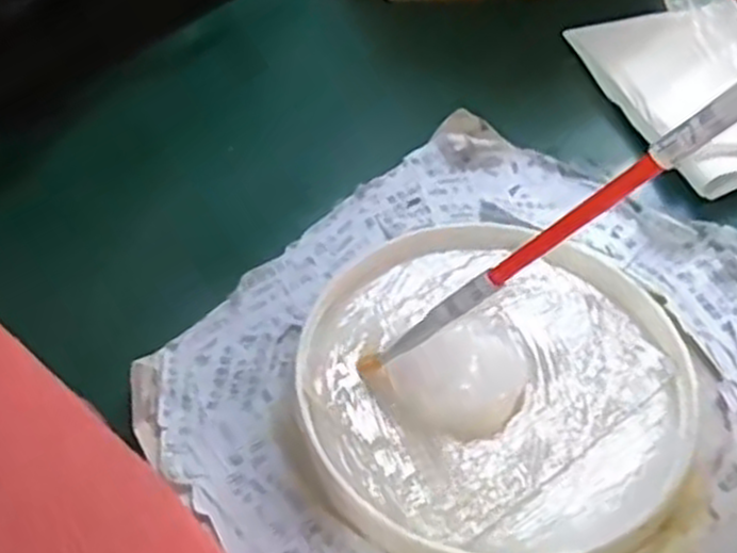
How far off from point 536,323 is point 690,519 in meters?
0.07

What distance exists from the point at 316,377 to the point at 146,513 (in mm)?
66

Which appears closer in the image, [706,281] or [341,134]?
[706,281]

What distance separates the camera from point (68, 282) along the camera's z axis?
0.31 m

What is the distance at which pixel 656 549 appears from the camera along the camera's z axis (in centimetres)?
24.6

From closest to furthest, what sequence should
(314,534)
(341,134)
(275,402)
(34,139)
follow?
(314,534)
(275,402)
(34,139)
(341,134)

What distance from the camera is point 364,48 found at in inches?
16.48

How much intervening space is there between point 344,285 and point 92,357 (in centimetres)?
10.0

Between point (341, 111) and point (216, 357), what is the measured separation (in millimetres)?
162

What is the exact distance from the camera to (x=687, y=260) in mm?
309

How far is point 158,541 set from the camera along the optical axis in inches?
9.22

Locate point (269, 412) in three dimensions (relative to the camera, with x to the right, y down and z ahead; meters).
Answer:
(-0.033, 0.045, 0.272)

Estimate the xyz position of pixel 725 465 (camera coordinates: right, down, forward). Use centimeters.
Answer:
(10.6, 5.6, 26.1)

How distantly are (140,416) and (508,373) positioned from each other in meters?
0.12

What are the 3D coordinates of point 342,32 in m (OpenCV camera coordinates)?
(-0.014, -0.124, 0.417)

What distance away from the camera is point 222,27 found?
39.7 cm

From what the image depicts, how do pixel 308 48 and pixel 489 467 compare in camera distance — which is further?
pixel 308 48

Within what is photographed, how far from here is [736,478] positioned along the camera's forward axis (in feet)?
0.85

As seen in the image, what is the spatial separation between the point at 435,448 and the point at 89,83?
23.8 cm

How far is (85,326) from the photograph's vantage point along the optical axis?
0.31m

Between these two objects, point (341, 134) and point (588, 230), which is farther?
point (341, 134)

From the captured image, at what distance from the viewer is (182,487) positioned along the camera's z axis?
0.25 m

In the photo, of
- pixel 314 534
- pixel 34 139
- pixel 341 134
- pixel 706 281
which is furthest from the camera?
pixel 341 134
